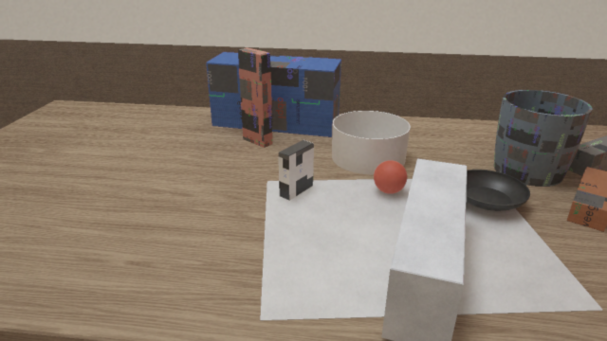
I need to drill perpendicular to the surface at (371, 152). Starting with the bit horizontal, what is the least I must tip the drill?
1°
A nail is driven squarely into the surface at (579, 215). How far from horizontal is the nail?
0°
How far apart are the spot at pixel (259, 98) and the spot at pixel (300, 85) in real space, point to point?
0.08 m
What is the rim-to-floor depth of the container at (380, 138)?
0.05 m
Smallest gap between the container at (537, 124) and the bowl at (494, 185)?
0.03 m
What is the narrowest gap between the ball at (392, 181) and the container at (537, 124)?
0.15 m
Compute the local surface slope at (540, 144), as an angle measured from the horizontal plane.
87°
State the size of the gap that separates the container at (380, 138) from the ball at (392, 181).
0.03 m
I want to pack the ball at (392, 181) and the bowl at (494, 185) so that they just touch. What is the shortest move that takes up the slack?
0.06 m
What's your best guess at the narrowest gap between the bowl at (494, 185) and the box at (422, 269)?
0.02 m
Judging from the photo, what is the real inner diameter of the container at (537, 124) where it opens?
0.10 m
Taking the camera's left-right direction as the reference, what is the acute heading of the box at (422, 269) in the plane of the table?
72°
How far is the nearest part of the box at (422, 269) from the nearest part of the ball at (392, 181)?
0.03 m
